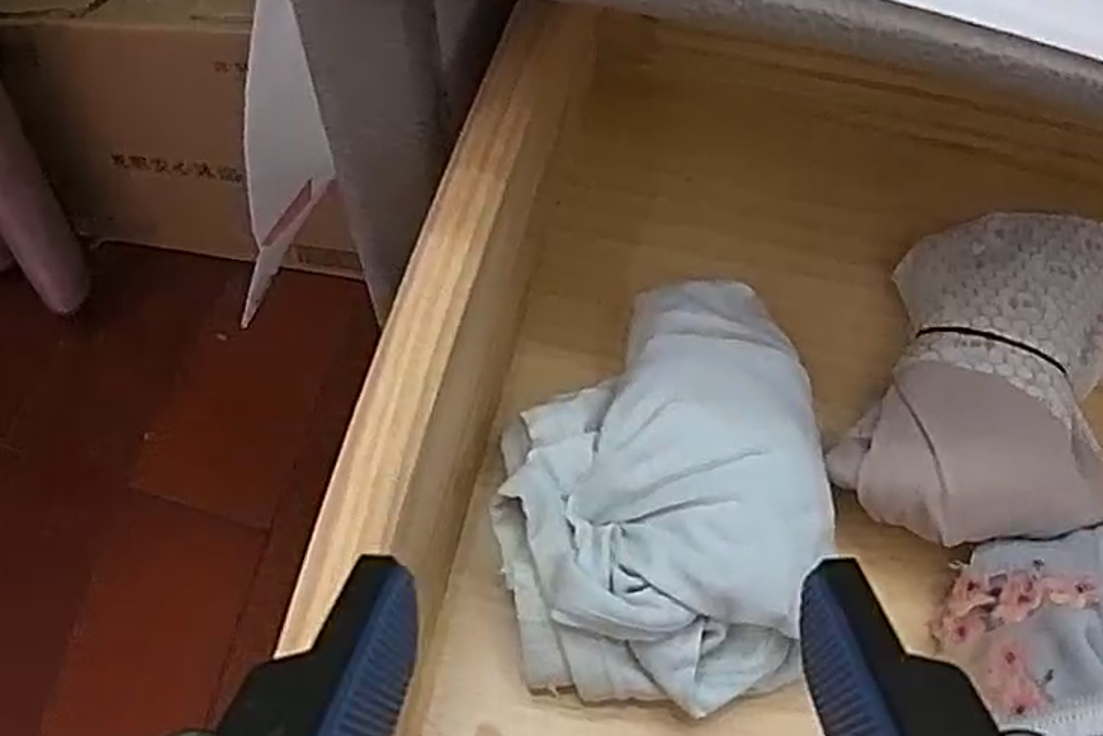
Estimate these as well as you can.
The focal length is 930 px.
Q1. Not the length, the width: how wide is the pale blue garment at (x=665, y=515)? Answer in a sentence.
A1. The pale blue garment at (x=665, y=515) is roughly 8.4cm across.

